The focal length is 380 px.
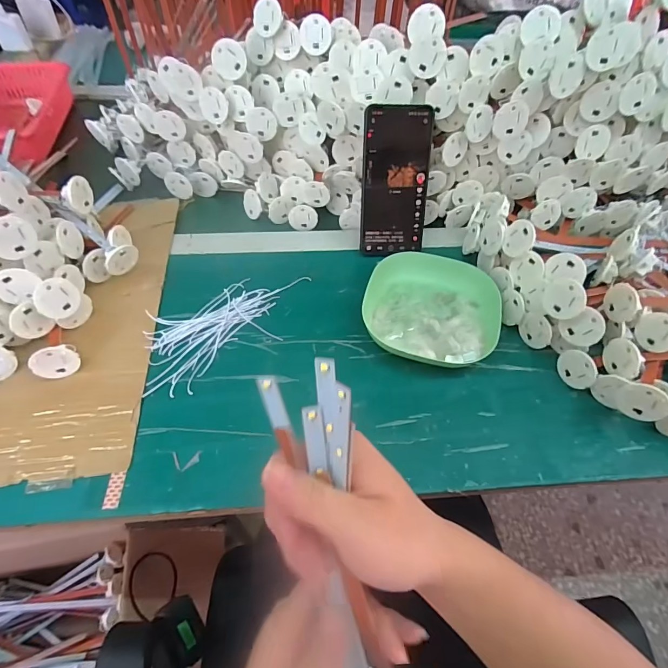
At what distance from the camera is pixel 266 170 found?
53.0 cm

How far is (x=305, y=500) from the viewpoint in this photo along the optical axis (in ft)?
0.60

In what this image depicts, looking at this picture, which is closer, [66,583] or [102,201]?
[102,201]

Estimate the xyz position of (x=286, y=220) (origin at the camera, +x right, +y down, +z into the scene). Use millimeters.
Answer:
(-66, -155, 528)

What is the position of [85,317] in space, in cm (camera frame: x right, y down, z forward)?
(-26.4, -1.7, 40.8)

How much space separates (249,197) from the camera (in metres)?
0.52

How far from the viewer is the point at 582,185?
464 millimetres

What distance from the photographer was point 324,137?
48.3 centimetres

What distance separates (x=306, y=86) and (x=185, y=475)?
467 mm

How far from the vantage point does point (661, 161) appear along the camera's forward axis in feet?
1.47

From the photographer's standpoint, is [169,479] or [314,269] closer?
[169,479]

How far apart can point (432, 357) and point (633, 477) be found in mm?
203

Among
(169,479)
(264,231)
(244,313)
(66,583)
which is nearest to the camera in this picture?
(169,479)

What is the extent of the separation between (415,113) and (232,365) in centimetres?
33.6

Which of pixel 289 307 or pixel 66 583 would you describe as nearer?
pixel 289 307

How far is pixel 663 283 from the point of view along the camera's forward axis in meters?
0.42

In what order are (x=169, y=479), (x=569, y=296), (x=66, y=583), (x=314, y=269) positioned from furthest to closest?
(x=66, y=583)
(x=314, y=269)
(x=569, y=296)
(x=169, y=479)

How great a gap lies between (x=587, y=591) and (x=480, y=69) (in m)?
1.09

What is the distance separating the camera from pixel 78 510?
0.31m

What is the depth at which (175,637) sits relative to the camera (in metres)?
0.47

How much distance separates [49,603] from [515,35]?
1106mm

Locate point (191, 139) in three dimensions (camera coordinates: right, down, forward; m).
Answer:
(-0.193, -0.264, 0.522)

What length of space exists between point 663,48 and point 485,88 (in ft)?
0.60
